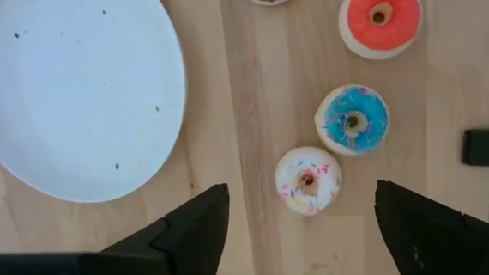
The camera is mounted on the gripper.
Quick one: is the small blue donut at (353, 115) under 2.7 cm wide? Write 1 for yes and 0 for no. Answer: 0
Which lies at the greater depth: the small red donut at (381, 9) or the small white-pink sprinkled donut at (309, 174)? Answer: small white-pink sprinkled donut
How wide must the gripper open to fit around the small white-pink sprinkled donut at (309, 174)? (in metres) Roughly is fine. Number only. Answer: 0.05
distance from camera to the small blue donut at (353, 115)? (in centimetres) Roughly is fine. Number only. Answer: 19
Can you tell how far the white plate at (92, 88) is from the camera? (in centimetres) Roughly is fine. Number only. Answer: 22
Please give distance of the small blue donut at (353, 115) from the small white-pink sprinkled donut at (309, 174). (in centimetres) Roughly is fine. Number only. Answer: 5
